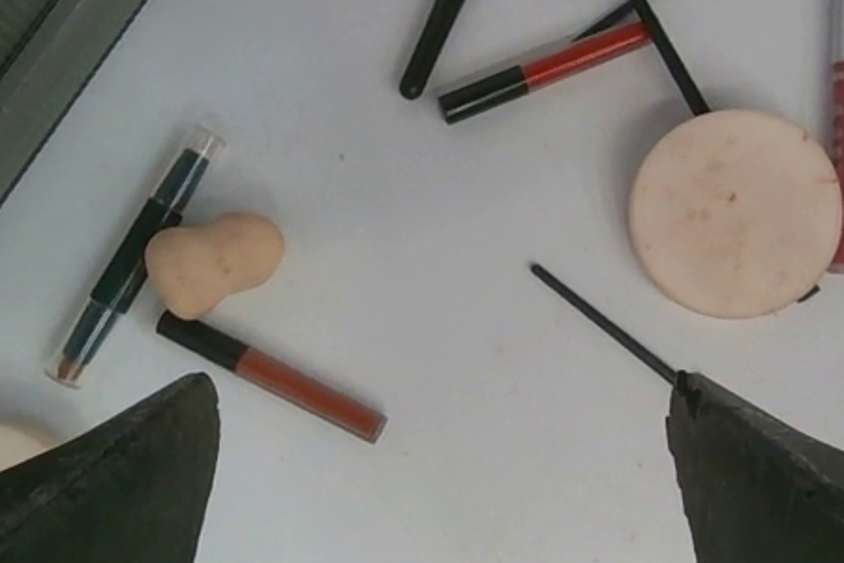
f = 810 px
Moving the dark pencil seen at [437, 23] horizontally to reach the round tan compact seen at [736, 201]: right or left?
A) left
B) right
B
Which vertical direction in the frame gets the dark pencil seen at [437, 23] over to the round tan compact seen at [736, 201]?
A) up
B) down
B
